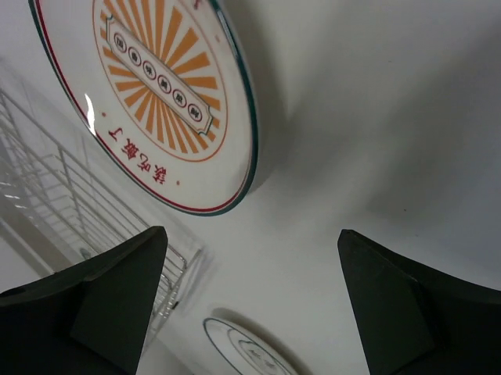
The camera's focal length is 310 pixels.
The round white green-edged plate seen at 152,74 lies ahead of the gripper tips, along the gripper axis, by 11.4 cm.
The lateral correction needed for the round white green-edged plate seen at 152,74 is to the left.
